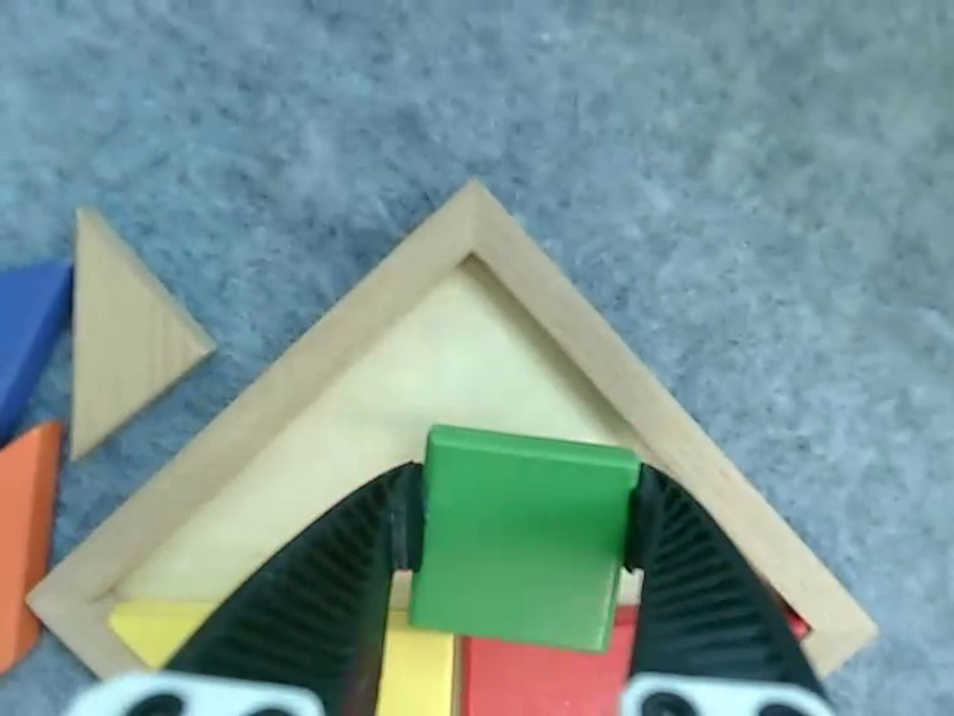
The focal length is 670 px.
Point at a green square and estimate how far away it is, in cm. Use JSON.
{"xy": [519, 546], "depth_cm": 11.7}
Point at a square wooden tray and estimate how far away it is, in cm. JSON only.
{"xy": [583, 325], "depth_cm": 13.1}
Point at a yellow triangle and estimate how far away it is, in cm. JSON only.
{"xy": [419, 680], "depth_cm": 13.3}
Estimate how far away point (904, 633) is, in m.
0.14
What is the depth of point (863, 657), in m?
0.14
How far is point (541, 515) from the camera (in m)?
0.12
